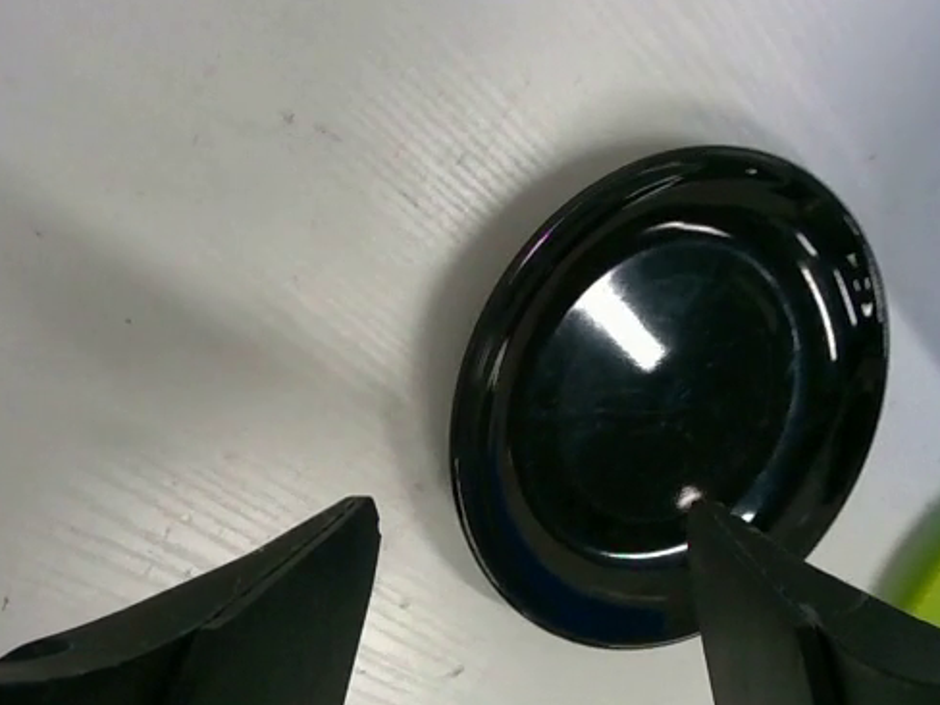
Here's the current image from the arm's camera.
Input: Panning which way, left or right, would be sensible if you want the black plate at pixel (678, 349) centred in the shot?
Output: right
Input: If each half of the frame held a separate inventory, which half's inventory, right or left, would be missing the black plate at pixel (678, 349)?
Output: left
